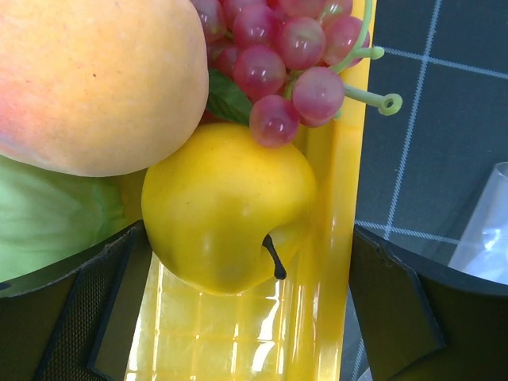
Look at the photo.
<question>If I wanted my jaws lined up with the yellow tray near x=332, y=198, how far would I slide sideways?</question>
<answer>Right 1.4 inches</answer>
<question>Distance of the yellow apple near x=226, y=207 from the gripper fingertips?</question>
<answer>1.7 inches</answer>
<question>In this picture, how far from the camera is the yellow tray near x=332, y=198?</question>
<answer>5.1 inches</answer>
